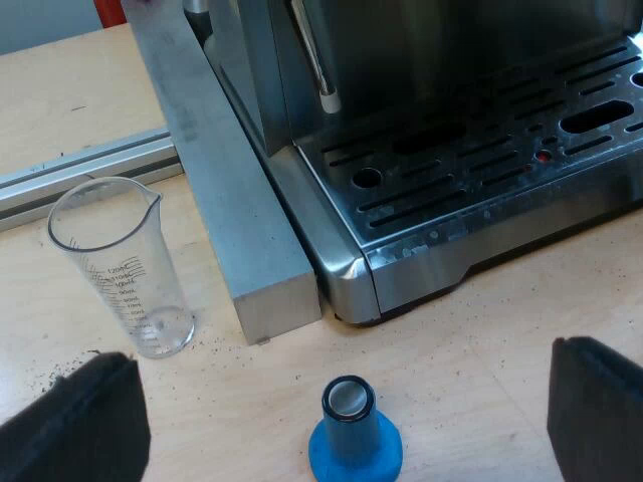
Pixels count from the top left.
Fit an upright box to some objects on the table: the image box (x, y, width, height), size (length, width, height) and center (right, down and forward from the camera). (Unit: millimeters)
- clear plastic measuring cup: [48, 177, 146, 180], [52, 50, 114], [-107, 23, 354] mm

